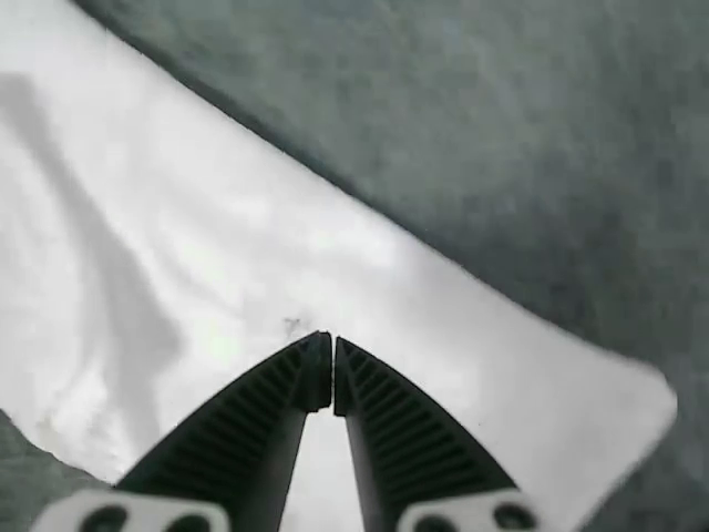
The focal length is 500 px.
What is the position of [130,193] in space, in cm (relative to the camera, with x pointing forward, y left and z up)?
(17.2, 8.1, 2.5)

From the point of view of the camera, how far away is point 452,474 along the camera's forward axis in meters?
0.084

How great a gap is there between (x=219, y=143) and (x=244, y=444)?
0.112 m

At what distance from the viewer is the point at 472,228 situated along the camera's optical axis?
0.182m

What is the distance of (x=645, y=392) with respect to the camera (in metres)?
0.200

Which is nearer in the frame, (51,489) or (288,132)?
(288,132)

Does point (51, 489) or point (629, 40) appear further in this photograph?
point (51, 489)

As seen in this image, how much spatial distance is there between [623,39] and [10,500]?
0.288 m

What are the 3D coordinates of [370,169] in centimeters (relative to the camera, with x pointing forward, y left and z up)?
(17.5, -0.2, 3.4)

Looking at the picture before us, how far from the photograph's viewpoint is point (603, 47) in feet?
0.562

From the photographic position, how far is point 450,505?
74 millimetres

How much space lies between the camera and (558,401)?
0.199 m

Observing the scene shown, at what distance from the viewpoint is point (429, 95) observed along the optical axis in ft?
0.561

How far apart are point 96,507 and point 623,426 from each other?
7.77 inches

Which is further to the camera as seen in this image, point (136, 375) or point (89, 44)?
point (136, 375)

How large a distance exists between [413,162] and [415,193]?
0.43 inches

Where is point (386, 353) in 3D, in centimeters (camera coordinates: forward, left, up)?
(19.1, -0.8, -3.3)

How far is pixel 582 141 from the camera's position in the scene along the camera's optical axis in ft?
0.582

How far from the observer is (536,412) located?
200 mm

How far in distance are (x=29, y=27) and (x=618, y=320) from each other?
230 mm
